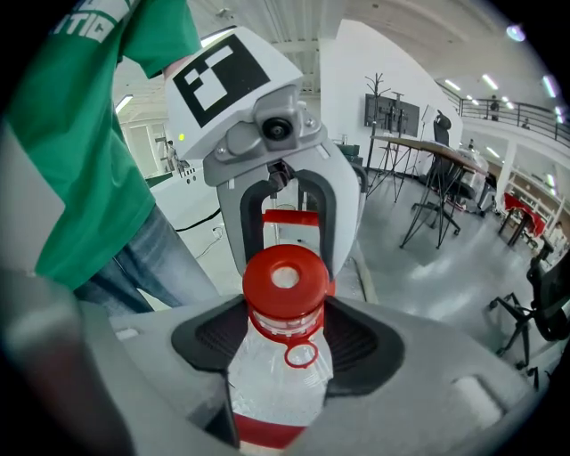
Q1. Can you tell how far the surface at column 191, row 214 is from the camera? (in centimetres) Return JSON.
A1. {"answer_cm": 194}

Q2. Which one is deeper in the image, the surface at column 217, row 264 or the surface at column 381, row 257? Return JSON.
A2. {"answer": "surface at column 217, row 264"}

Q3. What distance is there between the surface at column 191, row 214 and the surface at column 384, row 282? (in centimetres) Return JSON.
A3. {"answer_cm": 258}

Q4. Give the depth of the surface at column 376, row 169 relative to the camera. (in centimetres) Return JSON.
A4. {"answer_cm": 272}

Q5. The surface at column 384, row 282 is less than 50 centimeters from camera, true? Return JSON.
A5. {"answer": false}

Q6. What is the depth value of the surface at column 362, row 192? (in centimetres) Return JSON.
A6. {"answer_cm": 65}

